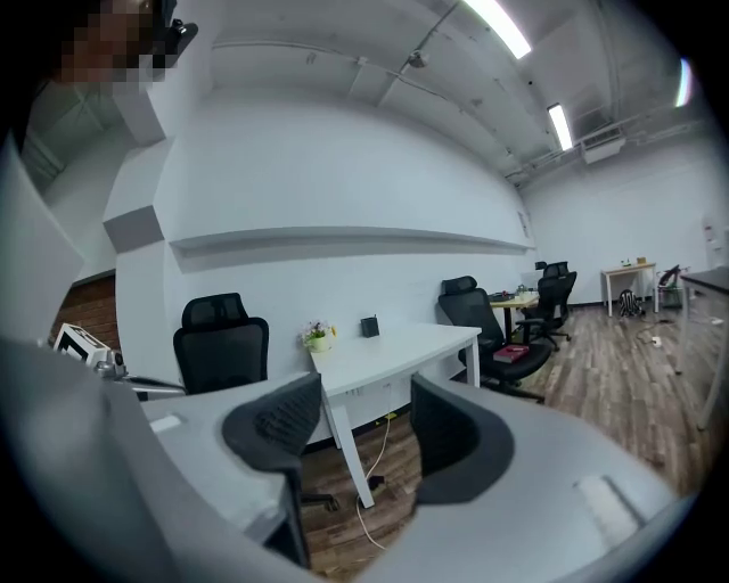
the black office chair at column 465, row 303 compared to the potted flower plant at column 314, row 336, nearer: the potted flower plant
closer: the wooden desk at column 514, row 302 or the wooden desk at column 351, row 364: the wooden desk at column 351, row 364
